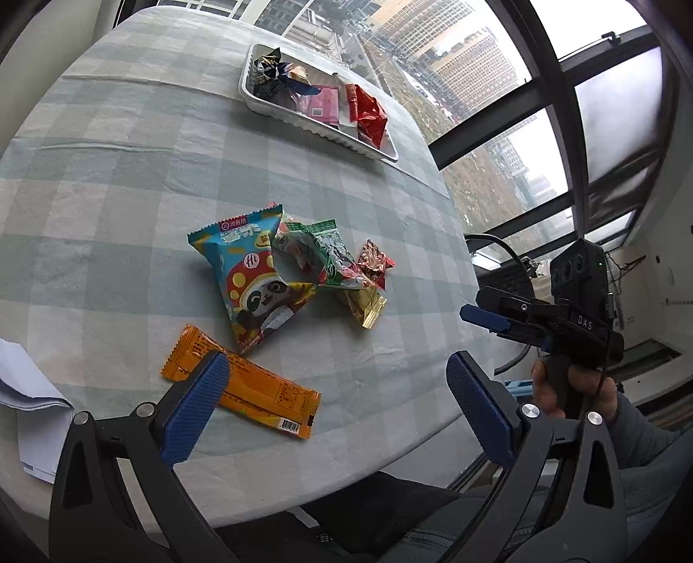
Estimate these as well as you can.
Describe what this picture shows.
A gripper is held over a table with a checked cloth, where several snack packets and a tray lie beside large windows overlooking tall buildings.
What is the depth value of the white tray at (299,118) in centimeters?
Approximately 29.4 centimeters
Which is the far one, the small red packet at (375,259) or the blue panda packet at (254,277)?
The small red packet
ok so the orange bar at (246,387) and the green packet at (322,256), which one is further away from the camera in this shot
The green packet
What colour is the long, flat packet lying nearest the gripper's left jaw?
The long, flat packet is orange.
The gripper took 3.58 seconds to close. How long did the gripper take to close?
The gripper took 3.58 seconds to close.
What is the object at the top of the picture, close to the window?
It is a white tray with a few wrapped snacks in it.
